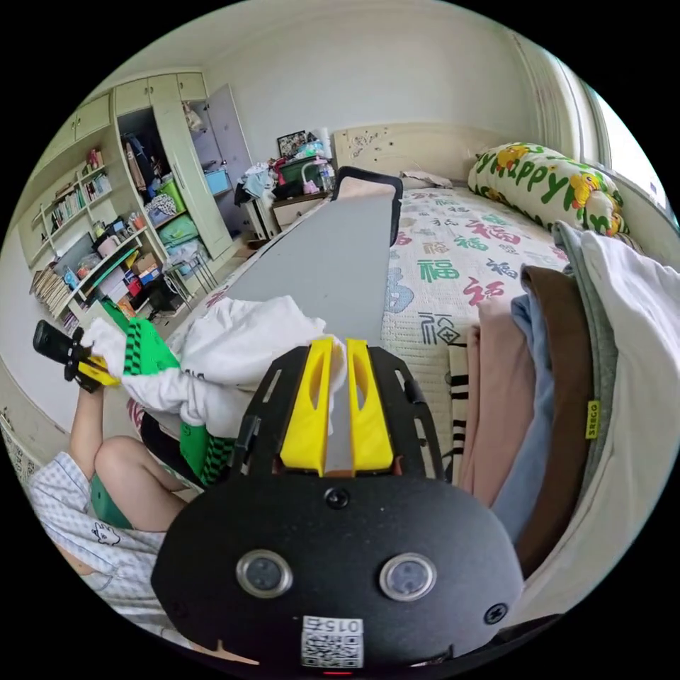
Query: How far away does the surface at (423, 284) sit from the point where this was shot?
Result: Close to 37.5 cm.
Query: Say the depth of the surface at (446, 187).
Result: It's about 107.2 cm away.
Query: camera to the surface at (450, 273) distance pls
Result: About 38.1 cm from the camera.
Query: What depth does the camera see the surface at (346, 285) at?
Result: I'd estimate 39.0 cm.
